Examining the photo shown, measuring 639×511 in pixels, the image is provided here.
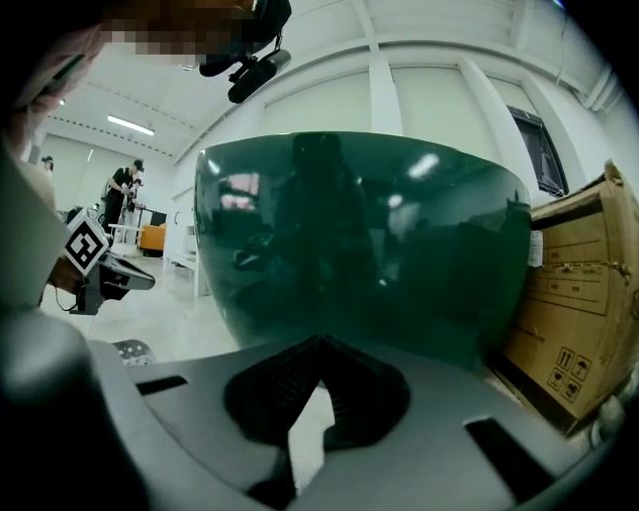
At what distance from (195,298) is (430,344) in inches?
40.37

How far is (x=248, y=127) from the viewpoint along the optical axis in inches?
67.97

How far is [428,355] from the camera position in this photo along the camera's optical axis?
0.20 meters

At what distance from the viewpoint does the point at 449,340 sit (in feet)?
0.61

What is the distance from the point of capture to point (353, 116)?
1.18 metres

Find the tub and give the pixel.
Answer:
(369, 248)

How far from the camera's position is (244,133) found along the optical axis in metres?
1.74

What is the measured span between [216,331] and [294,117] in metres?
2.14

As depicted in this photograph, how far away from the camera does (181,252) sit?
96.3 centimetres

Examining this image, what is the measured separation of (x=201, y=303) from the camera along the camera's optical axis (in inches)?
26.30

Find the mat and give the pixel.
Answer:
[131,351]

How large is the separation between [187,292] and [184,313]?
1.144 ft

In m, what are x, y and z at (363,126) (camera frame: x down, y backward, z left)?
(-1.186, -1.137, -0.401)

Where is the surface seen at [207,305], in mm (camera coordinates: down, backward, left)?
(256, -666, 575)

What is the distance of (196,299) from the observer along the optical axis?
705 millimetres
